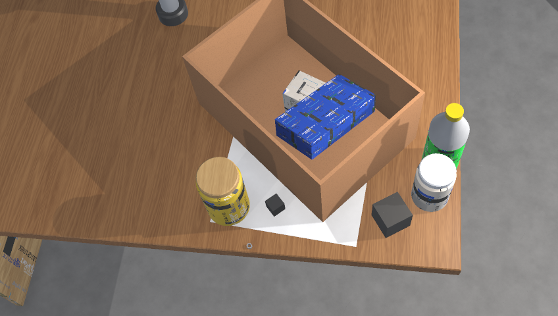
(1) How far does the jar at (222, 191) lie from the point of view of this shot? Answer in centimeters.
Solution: About 116 centimetres
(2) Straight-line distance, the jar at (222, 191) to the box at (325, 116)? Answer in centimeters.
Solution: About 23 centimetres
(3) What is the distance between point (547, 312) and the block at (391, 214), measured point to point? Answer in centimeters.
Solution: About 82 centimetres
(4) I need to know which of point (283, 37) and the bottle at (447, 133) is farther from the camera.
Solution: Point (283, 37)
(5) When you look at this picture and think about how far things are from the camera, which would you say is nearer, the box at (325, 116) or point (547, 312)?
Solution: The box at (325, 116)
